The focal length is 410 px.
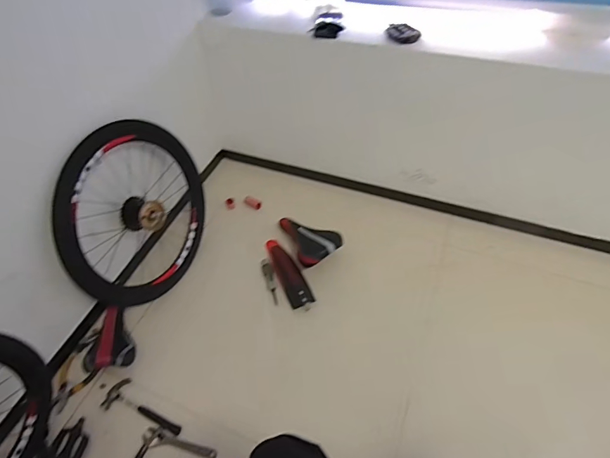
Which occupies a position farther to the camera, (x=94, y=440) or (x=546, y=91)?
(x=546, y=91)

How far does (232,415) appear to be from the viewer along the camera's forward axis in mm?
1053

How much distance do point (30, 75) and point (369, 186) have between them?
1125mm

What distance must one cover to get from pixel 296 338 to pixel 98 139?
0.759 metres

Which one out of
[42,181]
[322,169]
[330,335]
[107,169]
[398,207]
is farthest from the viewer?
[322,169]

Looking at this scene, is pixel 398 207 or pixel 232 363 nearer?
pixel 232 363

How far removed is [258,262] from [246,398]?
44.6cm

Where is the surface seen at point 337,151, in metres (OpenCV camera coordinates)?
(0.118, -0.293, 1.579)

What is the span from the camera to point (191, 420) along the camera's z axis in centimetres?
104.5

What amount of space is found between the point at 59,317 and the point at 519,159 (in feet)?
4.755

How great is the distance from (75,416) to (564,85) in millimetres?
1603

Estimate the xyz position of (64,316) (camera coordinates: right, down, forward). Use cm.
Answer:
(-65.4, 23.9, 106.9)

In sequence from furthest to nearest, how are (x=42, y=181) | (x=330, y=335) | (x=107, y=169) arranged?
(x=330, y=335) → (x=107, y=169) → (x=42, y=181)

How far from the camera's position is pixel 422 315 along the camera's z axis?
1241 mm

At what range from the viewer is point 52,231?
3.088ft

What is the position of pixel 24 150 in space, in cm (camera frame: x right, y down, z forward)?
(-61.9, -17.4, 86.1)

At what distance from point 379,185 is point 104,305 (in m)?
1.023

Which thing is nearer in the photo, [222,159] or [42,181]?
[42,181]

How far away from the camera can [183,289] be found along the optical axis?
129.3 cm

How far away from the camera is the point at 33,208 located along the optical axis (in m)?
0.897

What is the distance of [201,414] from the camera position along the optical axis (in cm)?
105.4

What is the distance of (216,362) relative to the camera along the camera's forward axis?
45.14 inches

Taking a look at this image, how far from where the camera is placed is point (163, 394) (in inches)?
42.22
